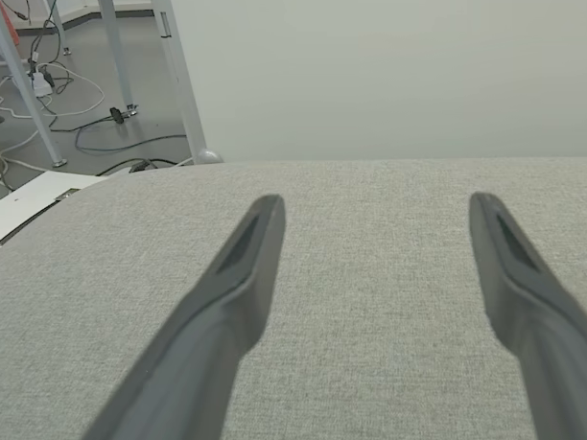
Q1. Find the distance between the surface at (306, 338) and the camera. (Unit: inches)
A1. Close to 10.3 inches.

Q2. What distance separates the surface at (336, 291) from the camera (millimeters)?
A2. Depth: 285 millimeters.

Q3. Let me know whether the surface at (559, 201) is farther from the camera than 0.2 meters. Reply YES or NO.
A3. YES

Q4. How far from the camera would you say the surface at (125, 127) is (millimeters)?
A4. About 1526 millimeters.

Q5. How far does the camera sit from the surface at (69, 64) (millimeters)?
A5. The camera is 2186 millimeters from the surface at (69, 64).

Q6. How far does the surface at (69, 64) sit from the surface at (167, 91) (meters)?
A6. About 0.705 meters.

